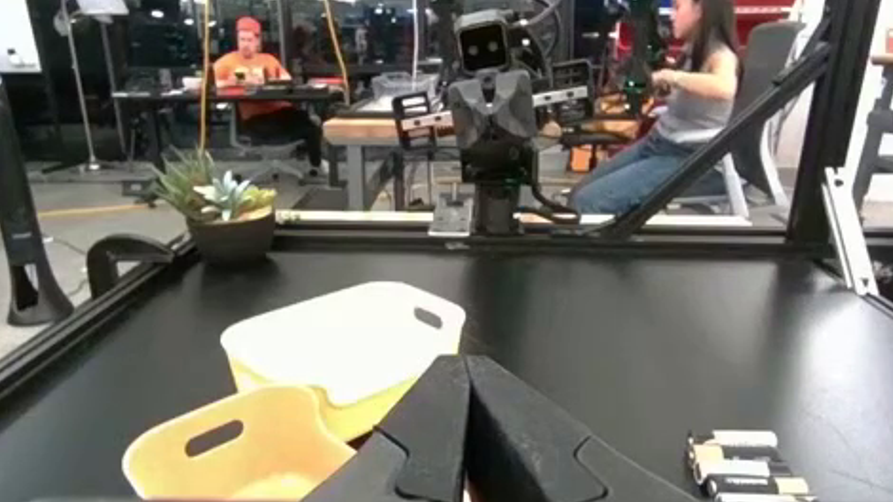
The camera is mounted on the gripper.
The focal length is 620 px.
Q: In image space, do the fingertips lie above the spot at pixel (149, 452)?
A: yes
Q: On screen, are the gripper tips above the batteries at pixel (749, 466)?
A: yes
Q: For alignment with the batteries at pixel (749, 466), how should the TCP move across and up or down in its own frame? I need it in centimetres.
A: right 18.5 centimetres and down 16.5 centimetres
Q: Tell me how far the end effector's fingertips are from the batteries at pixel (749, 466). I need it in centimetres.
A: 31.6 centimetres
